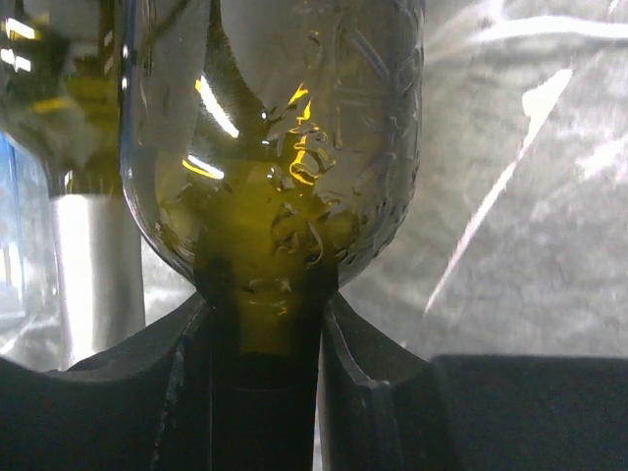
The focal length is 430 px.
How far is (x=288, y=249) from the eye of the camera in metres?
0.099

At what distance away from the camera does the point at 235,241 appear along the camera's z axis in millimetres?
98

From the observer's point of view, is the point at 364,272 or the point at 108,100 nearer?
the point at 108,100

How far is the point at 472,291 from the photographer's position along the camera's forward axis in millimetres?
162

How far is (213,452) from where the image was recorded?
112mm

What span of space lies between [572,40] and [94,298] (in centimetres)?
18.3

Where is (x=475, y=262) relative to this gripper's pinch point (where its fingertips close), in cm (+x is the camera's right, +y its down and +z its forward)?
(7.5, -0.8, 1.3)

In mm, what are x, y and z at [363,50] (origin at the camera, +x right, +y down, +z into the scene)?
(10, -38, 87)

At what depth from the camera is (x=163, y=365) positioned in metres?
0.074

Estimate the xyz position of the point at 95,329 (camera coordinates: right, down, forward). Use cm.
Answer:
(-7.2, 3.1, 13.6)

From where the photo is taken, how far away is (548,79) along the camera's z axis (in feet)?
0.500

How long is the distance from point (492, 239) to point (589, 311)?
0.133ft

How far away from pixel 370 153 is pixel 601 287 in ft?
0.367

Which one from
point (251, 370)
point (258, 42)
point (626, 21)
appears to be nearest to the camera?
point (258, 42)

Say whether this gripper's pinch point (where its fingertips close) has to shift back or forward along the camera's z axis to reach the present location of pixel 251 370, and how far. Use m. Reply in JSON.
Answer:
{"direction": "back", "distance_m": 0.038}

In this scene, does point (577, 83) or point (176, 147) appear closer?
point (176, 147)

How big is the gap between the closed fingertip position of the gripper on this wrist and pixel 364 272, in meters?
0.042

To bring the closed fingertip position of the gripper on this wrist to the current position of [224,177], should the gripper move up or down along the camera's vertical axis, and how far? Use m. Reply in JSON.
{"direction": "up", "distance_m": 0.031}

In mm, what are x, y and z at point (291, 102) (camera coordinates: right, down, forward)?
(-5, -27, 86)

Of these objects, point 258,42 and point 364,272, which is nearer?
point 258,42

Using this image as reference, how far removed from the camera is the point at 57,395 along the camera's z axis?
43mm

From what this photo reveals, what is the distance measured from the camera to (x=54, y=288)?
0.205 meters

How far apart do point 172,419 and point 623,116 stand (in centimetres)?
16.6

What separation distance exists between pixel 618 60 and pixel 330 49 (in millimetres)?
119

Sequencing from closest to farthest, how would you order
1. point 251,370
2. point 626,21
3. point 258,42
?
point 258,42 < point 251,370 < point 626,21

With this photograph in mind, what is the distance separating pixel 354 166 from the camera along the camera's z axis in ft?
0.305

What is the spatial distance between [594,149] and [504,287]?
0.183 feet
